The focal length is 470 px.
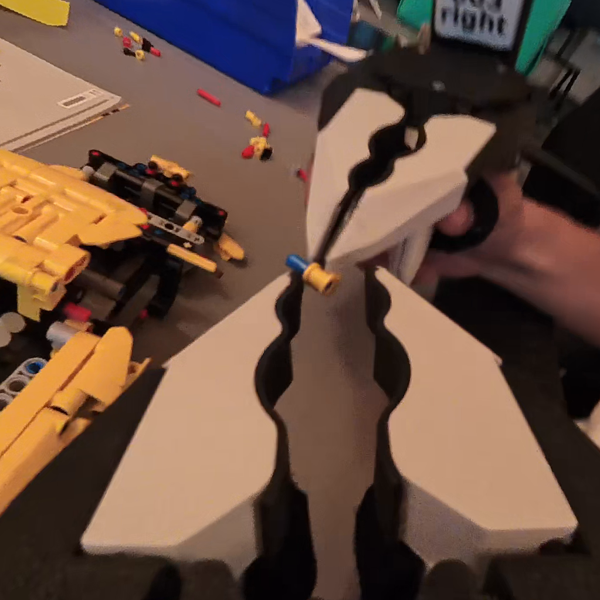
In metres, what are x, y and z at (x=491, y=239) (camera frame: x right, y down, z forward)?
(0.119, -0.036, 0.281)

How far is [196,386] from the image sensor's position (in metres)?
0.091

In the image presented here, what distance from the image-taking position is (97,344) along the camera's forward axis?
0.559 feet

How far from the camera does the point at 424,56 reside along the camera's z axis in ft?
0.761

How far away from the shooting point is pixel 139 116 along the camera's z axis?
40.0 centimetres

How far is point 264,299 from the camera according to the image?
11.6 cm

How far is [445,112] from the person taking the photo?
210 millimetres

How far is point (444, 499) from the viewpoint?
0.217ft

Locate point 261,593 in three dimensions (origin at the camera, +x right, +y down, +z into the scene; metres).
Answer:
(-0.013, 0.109, 0.171)

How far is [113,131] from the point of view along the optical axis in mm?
370

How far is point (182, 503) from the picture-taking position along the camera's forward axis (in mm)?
69

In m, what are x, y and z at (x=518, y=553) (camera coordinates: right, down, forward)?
(0.029, 0.034, 0.059)
